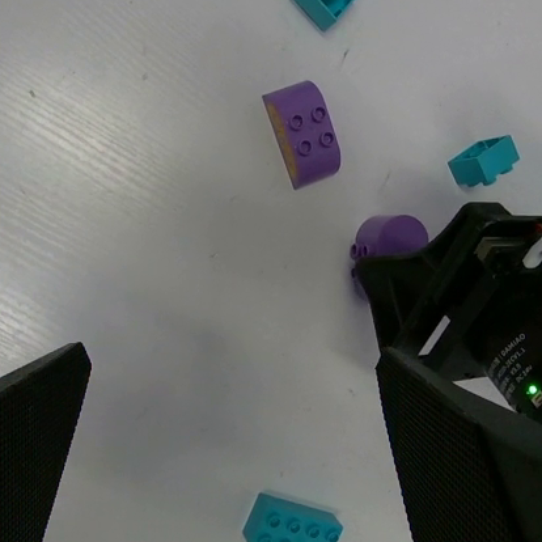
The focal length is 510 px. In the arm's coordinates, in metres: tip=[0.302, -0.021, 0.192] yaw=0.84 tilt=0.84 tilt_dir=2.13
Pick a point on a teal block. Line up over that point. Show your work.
Teal block: pixel (485, 159)
Going straight down, the gripper lands at: (159, 296)
Offset right in the picture ≈ 0.212 m
Offset up in the picture ≈ 0.092 m
Picture right, in the arm's axes = (cos(yaw), sin(yaw)) = (cos(0.84), sin(0.84)) = (0.667, 0.745)
Picture up, in the arm's axes = (-sin(yaw), cos(yaw)) = (-0.745, 0.667)
Move = offset right × picture right + offset up × picture up = 0.212 × (0.667, 0.745) + 0.092 × (-0.745, 0.667) = (0.073, 0.219) m
New position = tip + move = (0.302, -0.021) + (0.073, 0.219) = (0.375, 0.198) m
Length of the move = √(0.073² + 0.219²) = 0.231 m
Lined up already (within 0.02 m)? 0.231 ≥ 0.02, so no
